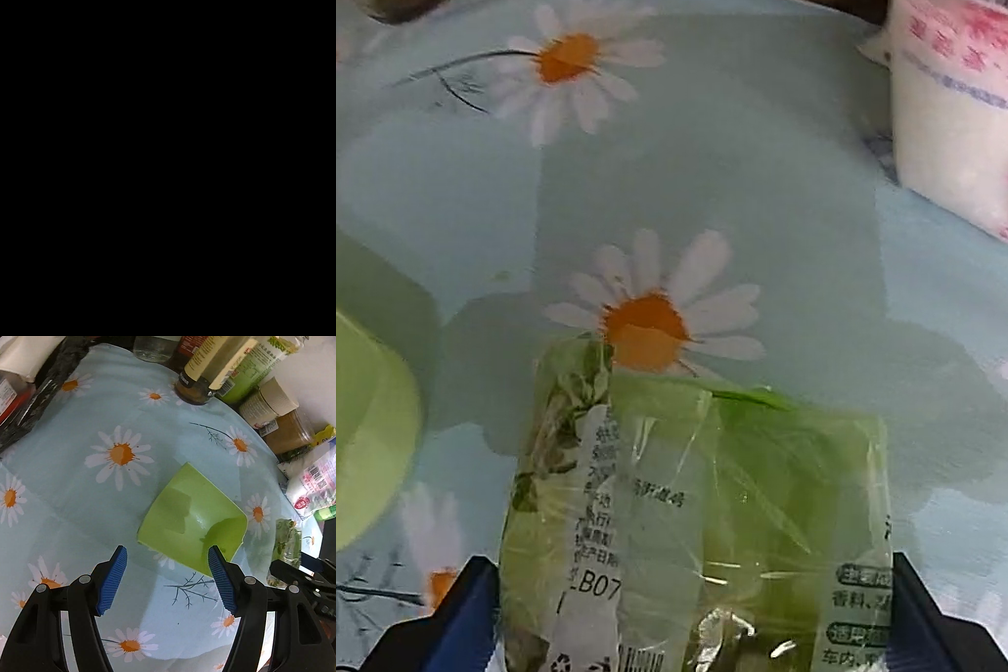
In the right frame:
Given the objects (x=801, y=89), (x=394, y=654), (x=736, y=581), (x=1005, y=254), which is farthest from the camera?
(x=801, y=89)

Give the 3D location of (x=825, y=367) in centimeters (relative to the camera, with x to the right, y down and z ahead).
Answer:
(3.8, 0.7, 14.7)

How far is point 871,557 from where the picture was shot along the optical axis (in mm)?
95

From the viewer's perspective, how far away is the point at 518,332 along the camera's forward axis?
168 mm

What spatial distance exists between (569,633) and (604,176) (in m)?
0.124

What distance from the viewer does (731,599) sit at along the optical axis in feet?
0.312

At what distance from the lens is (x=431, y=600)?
0.529 ft

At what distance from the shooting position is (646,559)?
0.322ft

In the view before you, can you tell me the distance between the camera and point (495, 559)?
158mm

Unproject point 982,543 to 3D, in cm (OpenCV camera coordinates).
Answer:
(7.9, 5.0, 13.0)

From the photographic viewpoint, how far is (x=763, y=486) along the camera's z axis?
0.330 feet

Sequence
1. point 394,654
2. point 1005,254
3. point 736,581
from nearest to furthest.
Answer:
point 394,654
point 736,581
point 1005,254

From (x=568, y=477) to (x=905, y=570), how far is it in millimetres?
63

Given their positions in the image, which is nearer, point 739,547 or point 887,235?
point 739,547

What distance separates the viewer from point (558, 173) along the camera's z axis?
0.174 metres

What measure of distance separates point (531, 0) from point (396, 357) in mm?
137

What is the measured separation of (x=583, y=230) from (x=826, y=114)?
7.6 centimetres

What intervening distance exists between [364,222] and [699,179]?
0.390 ft

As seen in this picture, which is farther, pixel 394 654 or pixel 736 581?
pixel 736 581

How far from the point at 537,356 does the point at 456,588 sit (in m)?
0.080

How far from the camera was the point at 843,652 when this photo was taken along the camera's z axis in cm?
9.0

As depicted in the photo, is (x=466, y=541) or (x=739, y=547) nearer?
(x=739, y=547)

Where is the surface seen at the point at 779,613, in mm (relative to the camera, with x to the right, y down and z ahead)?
(18, 47, 93)
